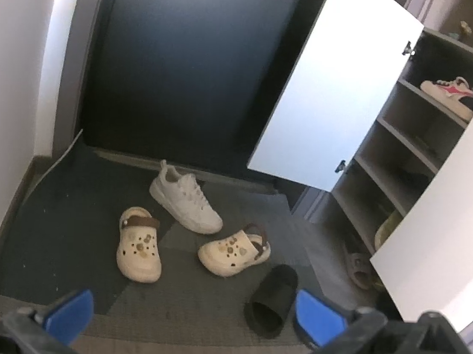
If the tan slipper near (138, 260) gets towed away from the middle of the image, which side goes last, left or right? right
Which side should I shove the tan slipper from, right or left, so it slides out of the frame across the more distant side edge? left
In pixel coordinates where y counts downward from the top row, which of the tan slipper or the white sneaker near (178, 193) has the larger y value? the tan slipper
